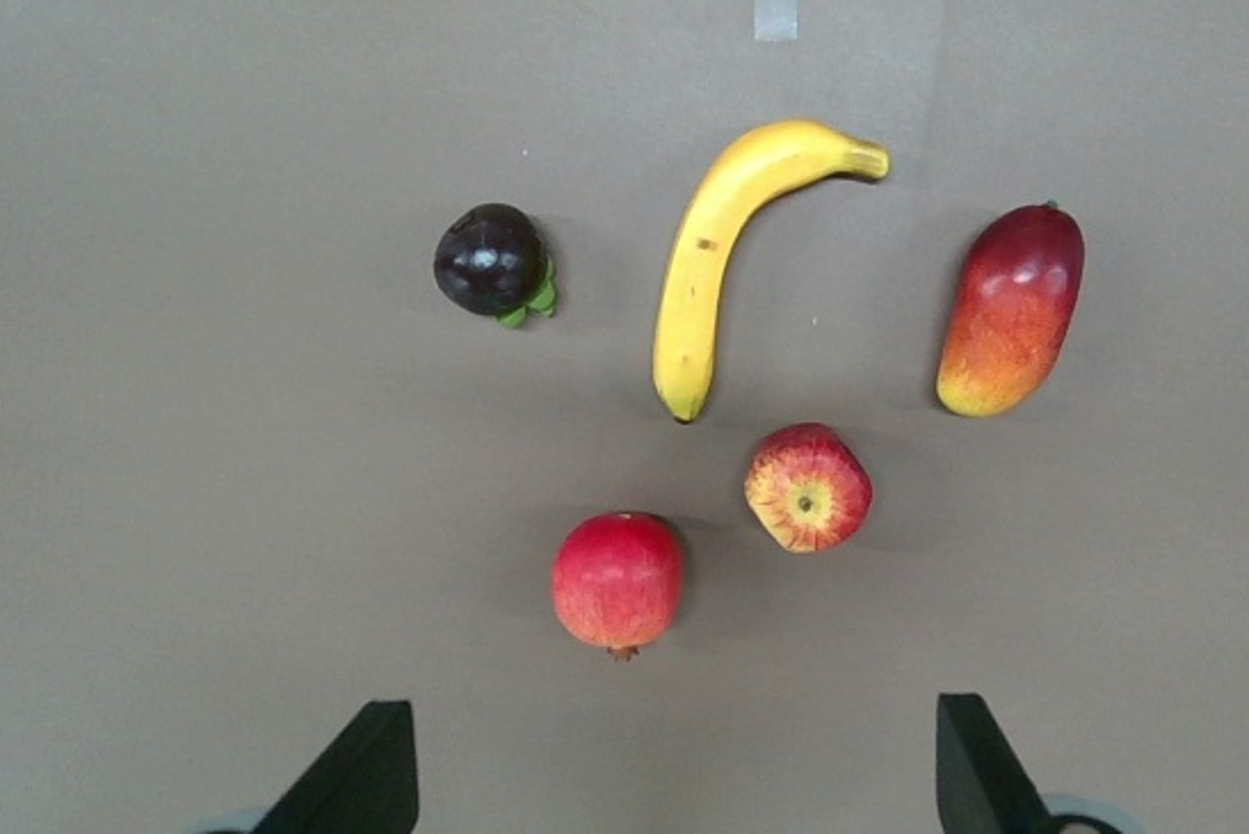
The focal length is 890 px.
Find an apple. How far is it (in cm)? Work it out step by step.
Position in the image: (809, 487)
Edge pixels: (770, 437), (843, 539)
Size in the image = √((843 − 770)² + (539 − 437)²) = 125 px
Real size ≈ 6.9 cm
Distance = focal length × real size / size in the image = 890 × 6.9 / 125 = 49.1 cm
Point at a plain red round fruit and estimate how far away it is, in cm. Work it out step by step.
Position in the image: (622, 565)
Edge pixels: (617, 512), (617, 659)
Size in the image = 659 − 512 = 147 px
Real size ≈ 8.6 cm
Distance = focal length × real size / size in the image = 890 × 8.6 / 147 = 52.1 cm
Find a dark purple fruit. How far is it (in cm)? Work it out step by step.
Position in the image: (494, 268)
Edge pixels: (454, 301), (533, 221)
Size in the image = √((533 − 454)² + (301 − 221)²) = 112 px
Real size ≈ 6.1 cm
Distance = focal length × real size / size in the image = 890 × 6.1 / 112 = 48.5 cm
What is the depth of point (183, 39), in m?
0.507
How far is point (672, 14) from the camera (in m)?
0.491
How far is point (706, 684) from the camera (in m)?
0.572
